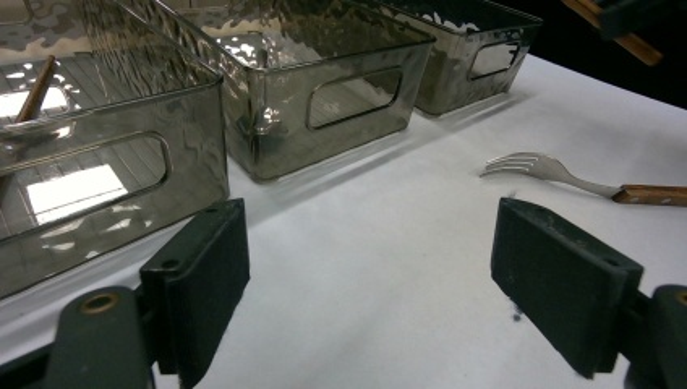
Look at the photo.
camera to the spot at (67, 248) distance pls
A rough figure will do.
roughly 6 in
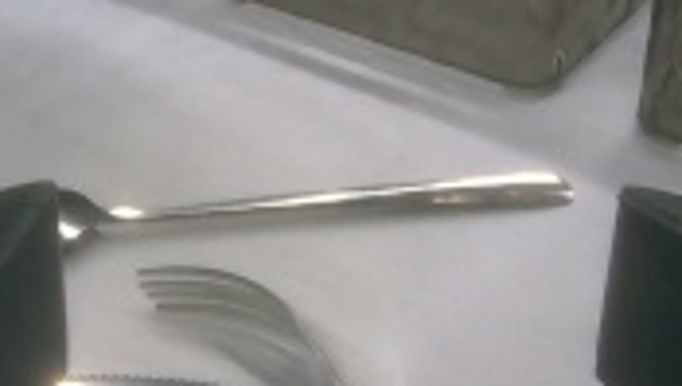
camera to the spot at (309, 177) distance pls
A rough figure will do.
roughly 10 in
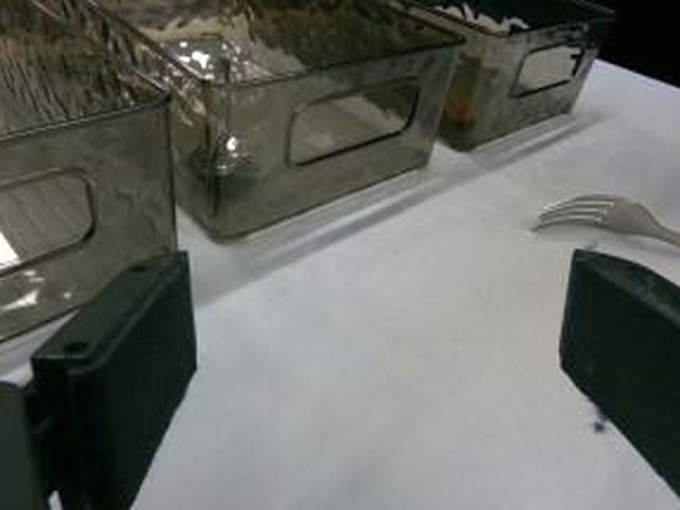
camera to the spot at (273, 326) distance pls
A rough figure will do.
roughly 8 in
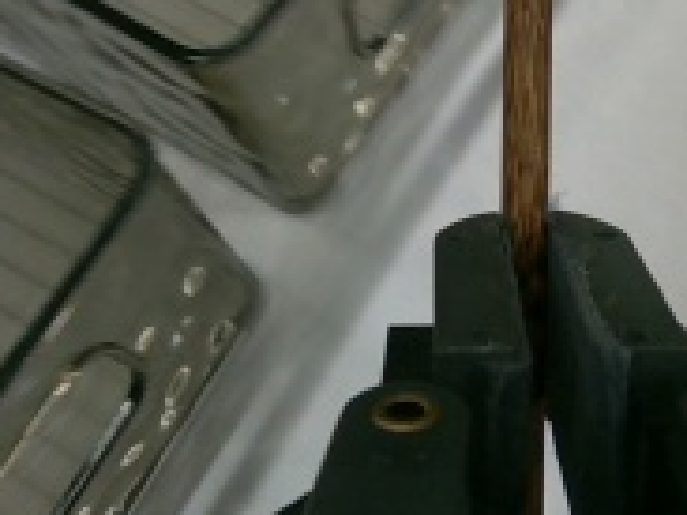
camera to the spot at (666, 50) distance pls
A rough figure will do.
roughly 9 in
